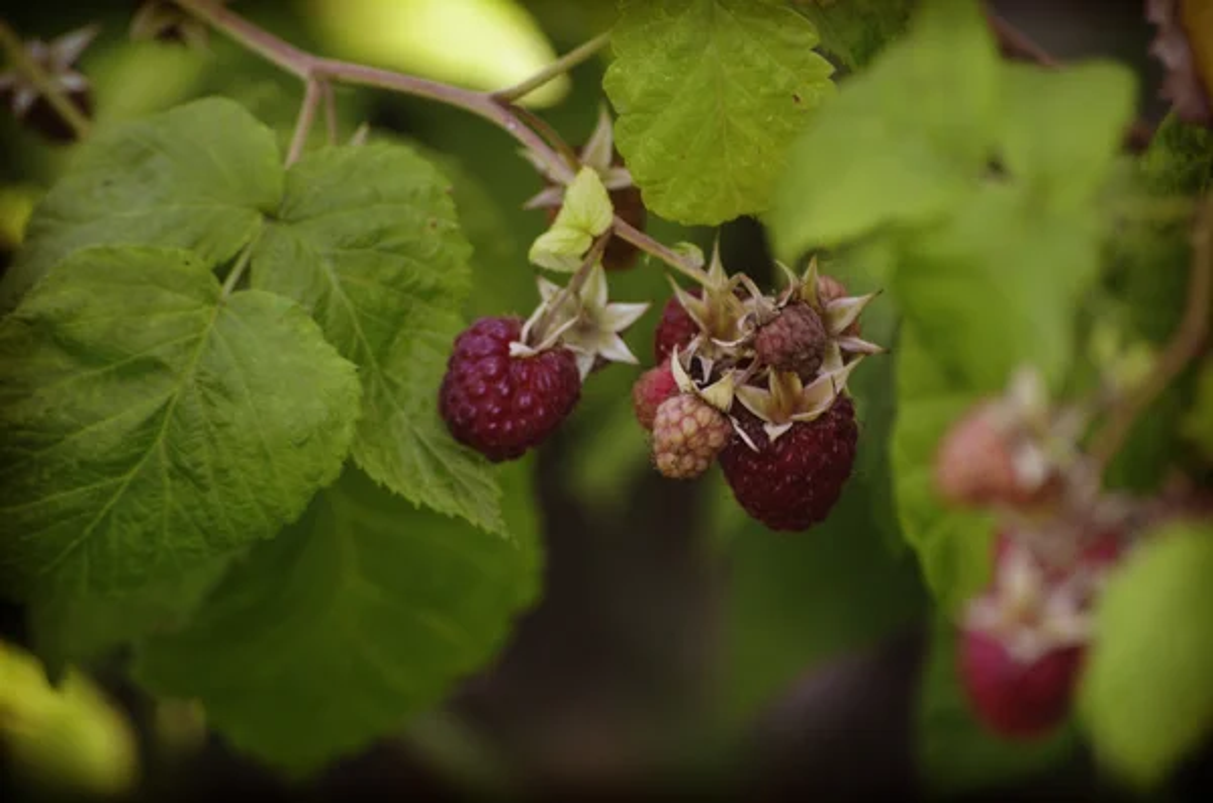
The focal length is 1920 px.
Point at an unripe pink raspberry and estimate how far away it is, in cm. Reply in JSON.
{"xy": [688, 435], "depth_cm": 23.2}
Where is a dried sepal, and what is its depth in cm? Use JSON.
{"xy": [581, 322], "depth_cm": 24.8}
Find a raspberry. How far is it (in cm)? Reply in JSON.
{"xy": [506, 391], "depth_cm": 24.4}
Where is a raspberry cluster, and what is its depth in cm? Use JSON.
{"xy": [759, 391], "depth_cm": 23.5}
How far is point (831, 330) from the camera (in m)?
0.237
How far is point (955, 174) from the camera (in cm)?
23.9
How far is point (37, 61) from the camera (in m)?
0.311
